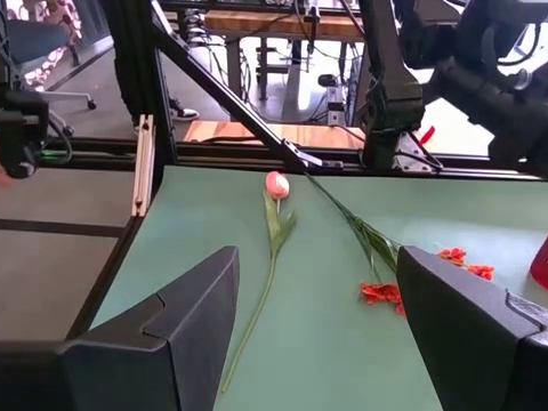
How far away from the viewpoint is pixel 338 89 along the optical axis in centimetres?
261.6

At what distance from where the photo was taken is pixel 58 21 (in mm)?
3117

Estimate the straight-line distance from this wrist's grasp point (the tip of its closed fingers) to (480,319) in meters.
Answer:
0.048

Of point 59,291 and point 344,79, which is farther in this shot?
point 344,79

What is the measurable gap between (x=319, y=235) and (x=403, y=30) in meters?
0.284

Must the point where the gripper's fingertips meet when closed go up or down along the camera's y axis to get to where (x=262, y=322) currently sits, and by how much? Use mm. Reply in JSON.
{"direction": "down", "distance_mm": 112}

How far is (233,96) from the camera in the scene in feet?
1.834

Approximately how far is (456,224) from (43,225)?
72.80 inches

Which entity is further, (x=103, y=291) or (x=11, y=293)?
(x=11, y=293)

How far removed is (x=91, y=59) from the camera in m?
3.536

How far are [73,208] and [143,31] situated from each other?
163.6 centimetres

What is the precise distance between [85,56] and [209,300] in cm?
405.8

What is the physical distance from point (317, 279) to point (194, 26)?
1.540 m

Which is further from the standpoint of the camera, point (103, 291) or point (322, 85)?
point (322, 85)

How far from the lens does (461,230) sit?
52.6 cm

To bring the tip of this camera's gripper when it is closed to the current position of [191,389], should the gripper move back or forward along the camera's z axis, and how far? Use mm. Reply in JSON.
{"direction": "back", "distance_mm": 39}

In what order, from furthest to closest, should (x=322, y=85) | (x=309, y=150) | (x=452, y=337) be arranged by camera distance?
(x=322, y=85)
(x=309, y=150)
(x=452, y=337)

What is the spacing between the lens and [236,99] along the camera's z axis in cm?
56.1

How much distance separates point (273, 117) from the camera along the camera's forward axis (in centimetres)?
250.6

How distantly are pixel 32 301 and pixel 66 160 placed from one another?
42.73 inches

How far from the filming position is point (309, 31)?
1.497 m

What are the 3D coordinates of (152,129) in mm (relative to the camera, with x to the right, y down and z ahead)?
(-187, -118, 583)

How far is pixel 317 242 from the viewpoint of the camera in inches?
20.01

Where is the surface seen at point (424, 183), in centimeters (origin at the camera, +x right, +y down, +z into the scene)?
(25.2, -3.7, 60.8)

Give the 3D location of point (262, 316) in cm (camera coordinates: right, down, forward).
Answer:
(-1.3, 12.5, 42.0)

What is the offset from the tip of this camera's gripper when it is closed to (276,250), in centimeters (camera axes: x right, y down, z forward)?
(-1.2, 4.2, 38.3)

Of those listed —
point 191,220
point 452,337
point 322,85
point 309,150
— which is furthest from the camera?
point 322,85
